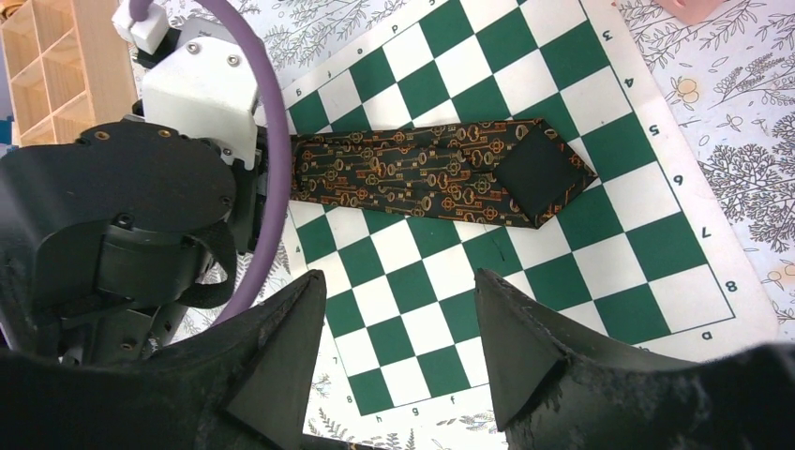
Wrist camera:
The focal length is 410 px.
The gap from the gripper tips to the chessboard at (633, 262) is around 8.1 in.
